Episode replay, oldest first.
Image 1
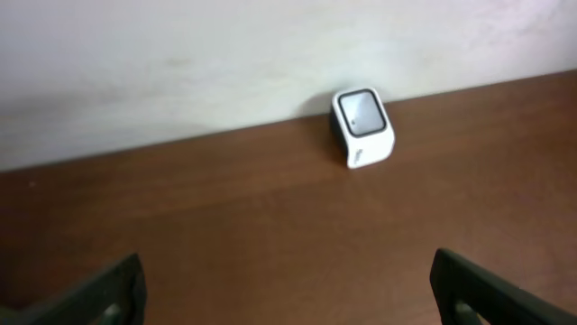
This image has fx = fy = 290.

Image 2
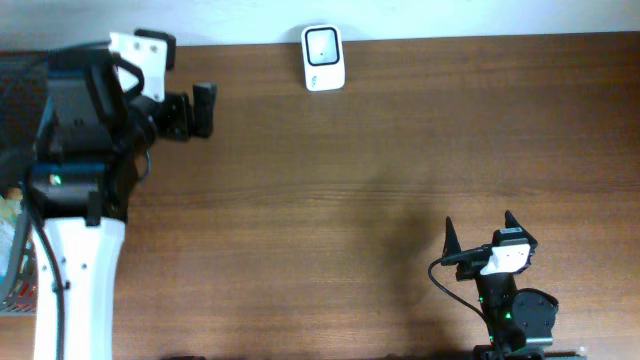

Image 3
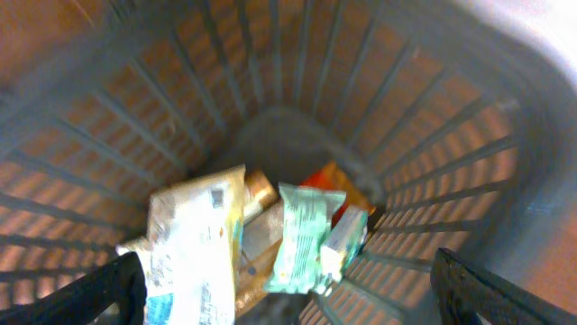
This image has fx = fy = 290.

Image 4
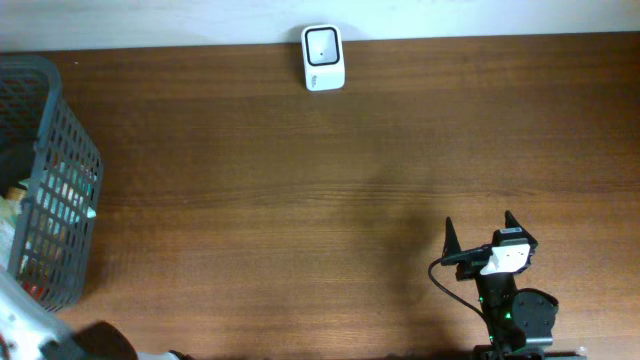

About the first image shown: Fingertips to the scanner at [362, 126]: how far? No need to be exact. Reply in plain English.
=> Straight-line range from the fingertips to the scanner at [362, 126]: 450 millimeters.
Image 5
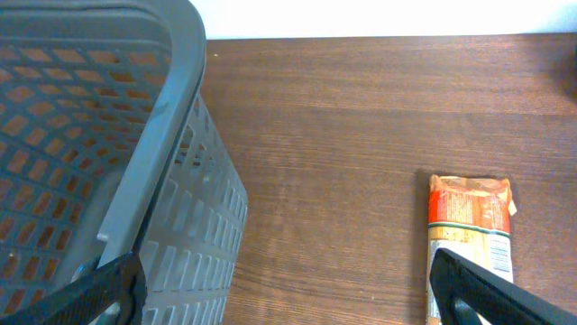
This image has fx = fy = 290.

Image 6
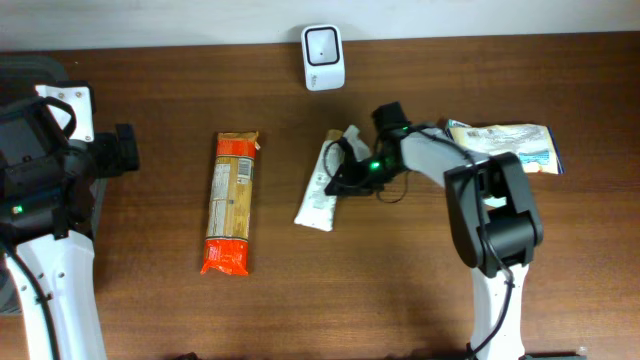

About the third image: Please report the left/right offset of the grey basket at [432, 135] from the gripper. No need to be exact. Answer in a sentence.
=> Compared with the fingertips, the grey basket at [432, 135] sits off to the side by 136 millimeters to the right.
